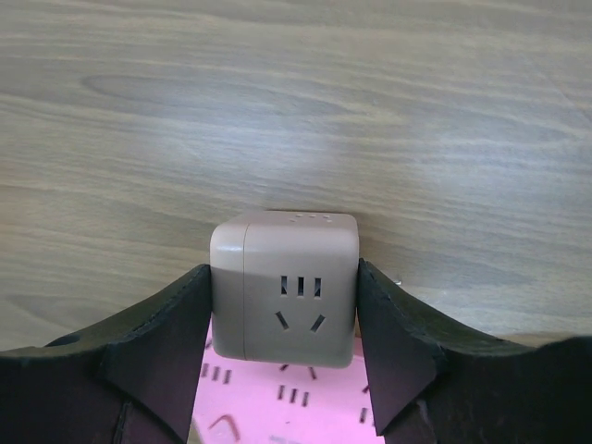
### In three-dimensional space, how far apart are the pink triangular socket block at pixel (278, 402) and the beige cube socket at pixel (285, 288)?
81 millimetres

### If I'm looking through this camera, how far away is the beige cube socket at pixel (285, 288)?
139 millimetres

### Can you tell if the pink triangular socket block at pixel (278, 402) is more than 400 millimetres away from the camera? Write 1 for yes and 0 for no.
0

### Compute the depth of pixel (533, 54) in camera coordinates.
171 millimetres

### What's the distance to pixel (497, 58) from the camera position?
174 millimetres

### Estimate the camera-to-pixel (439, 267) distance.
194 millimetres

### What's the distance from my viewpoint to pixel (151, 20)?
199 millimetres

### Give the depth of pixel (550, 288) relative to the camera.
186 millimetres

